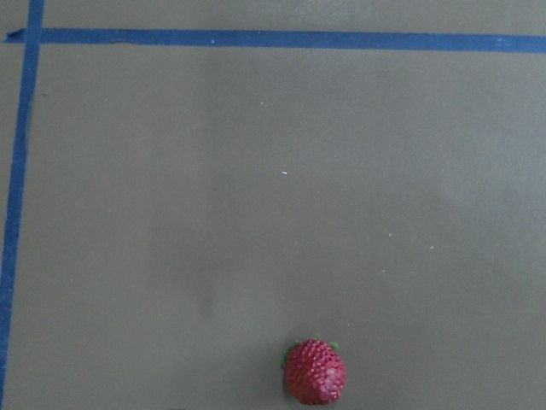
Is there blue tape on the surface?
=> Yes, strips of blue tape run along the top and left side.
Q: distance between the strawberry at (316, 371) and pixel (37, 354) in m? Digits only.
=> 0.162
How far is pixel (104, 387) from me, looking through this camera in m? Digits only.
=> 0.224
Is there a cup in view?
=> No, there is no cup in view.
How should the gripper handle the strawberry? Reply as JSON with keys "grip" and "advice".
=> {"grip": "gentle", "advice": "Close slowly around its sides and use light force to avoid crushing or slipping."}
